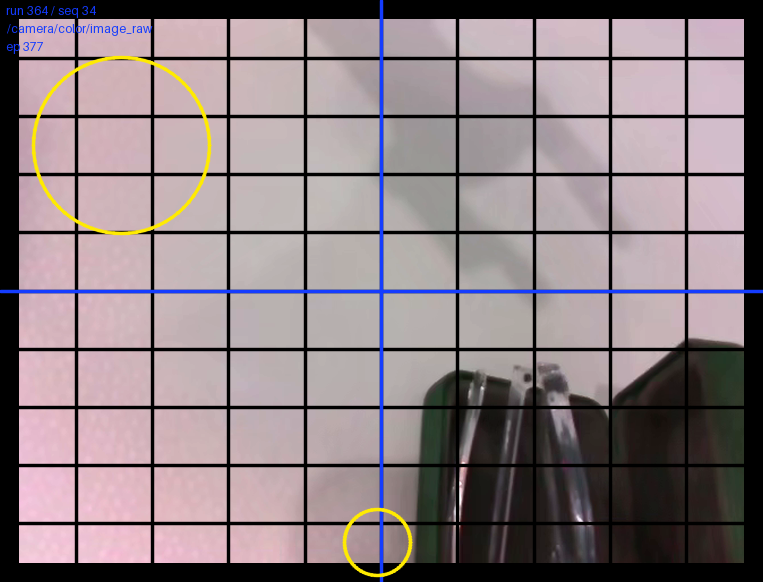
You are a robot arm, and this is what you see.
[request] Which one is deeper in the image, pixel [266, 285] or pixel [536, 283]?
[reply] It would be pixel [536, 283].
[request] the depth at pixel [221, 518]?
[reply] It's 0.195 m away.
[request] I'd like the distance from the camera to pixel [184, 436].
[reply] The depth is 0.200 m.
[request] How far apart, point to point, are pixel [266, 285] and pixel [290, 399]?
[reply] The distance is about 0.039 m.
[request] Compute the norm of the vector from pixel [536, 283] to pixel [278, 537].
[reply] Best guess: 0.141 m.
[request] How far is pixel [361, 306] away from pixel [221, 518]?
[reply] roughly 0.083 m
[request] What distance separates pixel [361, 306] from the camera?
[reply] Estimated at 0.240 m.
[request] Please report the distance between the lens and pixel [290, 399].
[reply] Its depth is about 0.217 m.
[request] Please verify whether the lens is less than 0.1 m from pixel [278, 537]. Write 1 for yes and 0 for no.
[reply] 0
